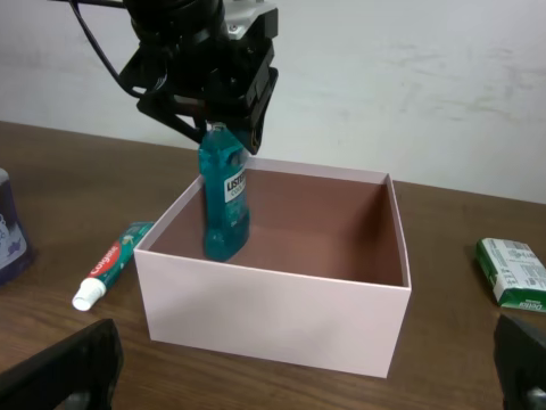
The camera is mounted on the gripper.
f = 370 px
does the green-and-white packet at pixel <520, 273> sit closer to the lens than the spot at pixel <15, 378> does
Write 1 for yes and 0 for no. Answer: 0
What depth would a depth sensor at the camera report for the teal mouthwash bottle at pixel <224, 205>, in inches? Answer: 14
Give me the depth of the toothpaste tube at pixel <114, 264>. (in inches) Answer: 15
In this picture, how far from the camera is the spot at pixel <321, 91>, in inches? Answer: 23
Could you estimate how far the spot at pixel <21, 230> is from the camera, in inches? Answer: 15
Would you say the spot at pixel <305, 179> sits under 6.6 inches away from the camera? Write 1 for yes and 0 for no. Answer: 0
